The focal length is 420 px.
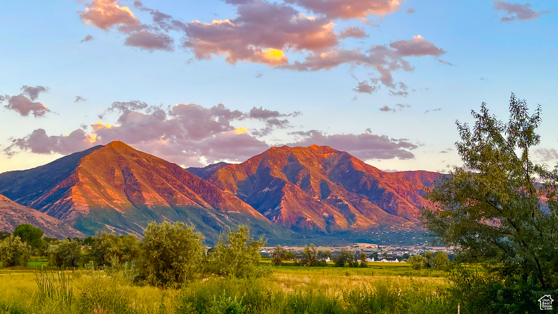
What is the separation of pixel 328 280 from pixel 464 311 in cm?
3573

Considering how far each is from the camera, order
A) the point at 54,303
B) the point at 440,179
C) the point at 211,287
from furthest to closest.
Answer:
the point at 211,287 → the point at 440,179 → the point at 54,303

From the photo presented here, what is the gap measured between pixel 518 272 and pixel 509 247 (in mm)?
1340

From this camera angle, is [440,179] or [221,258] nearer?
[440,179]

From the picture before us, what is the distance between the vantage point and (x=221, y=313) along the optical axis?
17344 mm

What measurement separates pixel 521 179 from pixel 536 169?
0.99 metres

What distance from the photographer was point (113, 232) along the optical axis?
2936 inches

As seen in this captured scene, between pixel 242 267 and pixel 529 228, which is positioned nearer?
pixel 529 228

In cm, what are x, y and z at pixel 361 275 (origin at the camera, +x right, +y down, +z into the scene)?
(1376, 1967, 6944)

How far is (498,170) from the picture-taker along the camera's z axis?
16.8 m

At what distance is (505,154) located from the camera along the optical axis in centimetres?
1766

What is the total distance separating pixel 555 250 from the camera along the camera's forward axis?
15.0 meters

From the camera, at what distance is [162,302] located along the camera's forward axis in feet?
67.2

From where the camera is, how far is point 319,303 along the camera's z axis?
19406 mm

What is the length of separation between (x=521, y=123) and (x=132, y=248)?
44.0 metres

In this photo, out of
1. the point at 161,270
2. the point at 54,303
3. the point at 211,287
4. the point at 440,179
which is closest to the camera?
the point at 54,303

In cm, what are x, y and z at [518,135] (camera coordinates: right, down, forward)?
(1027, -91, 1798)

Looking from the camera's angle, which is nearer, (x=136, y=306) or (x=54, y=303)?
(x=54, y=303)

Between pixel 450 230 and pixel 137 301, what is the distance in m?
14.8

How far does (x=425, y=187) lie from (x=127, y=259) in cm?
4658

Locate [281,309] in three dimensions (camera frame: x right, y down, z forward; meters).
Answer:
(0.10, 6.58, 18.05)

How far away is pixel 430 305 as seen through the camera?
16922 mm

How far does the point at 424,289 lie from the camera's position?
2038cm
